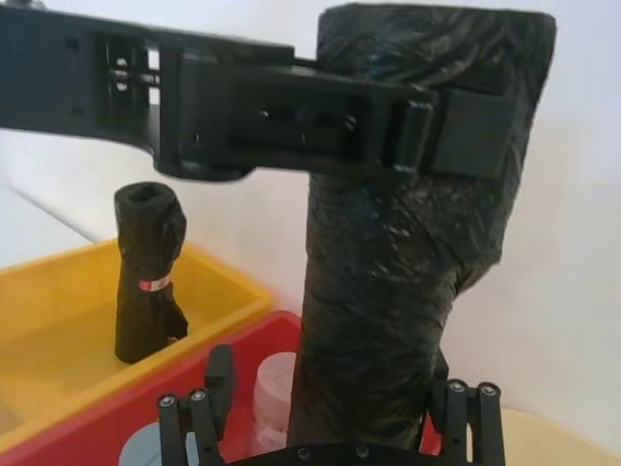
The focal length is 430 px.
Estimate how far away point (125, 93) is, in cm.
10.5
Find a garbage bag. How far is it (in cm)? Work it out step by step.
Pixel: (396, 248)
Edge pixels: (309, 221), (503, 235)
Span in the image = sqrt((503 - 309)^2 + (235 - 221)^2) = 195 px
Physical span: about 5.0 cm
Depth = focal length * physical span / span in the image = 430 * 5.0 / 195 = 11.0 cm
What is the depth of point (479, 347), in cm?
32.5
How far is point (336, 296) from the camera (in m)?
0.116
